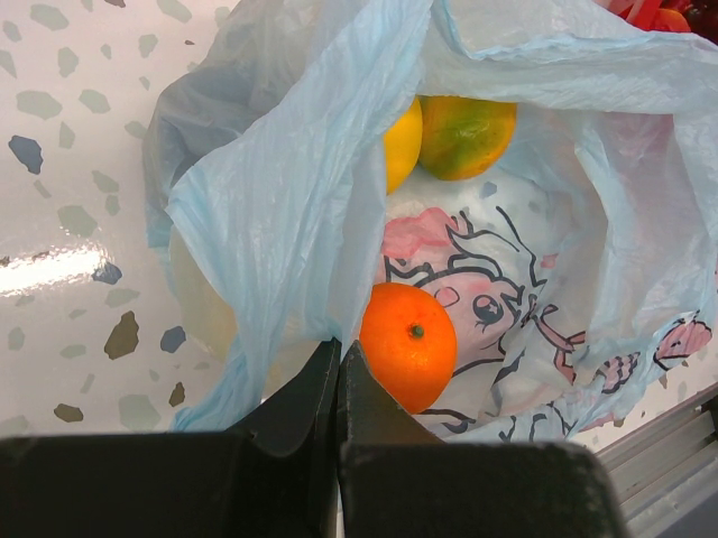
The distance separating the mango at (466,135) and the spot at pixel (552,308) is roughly 14.4 centimeters.
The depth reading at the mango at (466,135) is 26.2 centimeters.
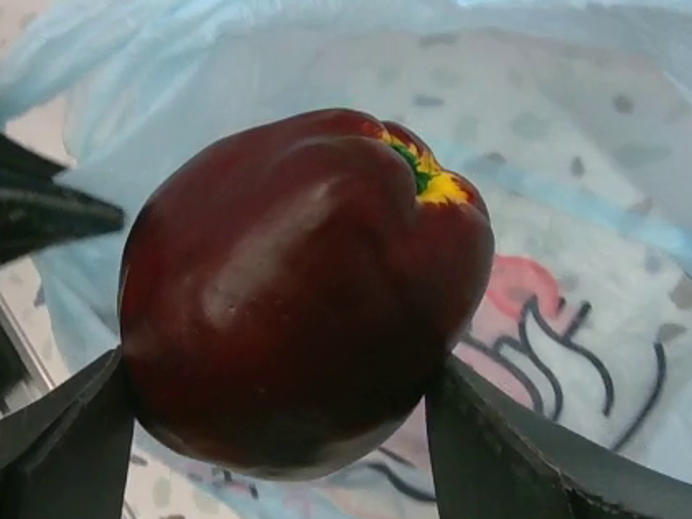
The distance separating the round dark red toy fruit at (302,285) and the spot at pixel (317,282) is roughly 0.3 centimeters.
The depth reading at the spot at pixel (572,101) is 32.8 centimeters.
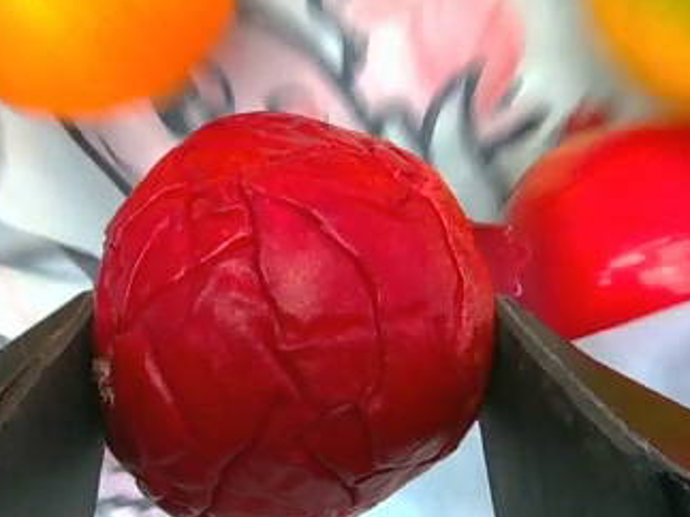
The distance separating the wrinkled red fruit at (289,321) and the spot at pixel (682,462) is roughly 5.0 centimeters.
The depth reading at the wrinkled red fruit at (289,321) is 11.0 centimeters.
